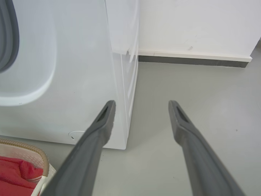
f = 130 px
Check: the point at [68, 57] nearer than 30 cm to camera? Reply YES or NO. YES
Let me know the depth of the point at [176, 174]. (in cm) 41.9 cm
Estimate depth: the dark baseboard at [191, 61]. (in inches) 32.7 in
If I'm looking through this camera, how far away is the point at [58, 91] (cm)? 26.5 cm
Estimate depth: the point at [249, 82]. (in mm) 703 mm
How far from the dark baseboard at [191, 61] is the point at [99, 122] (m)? 0.883 m
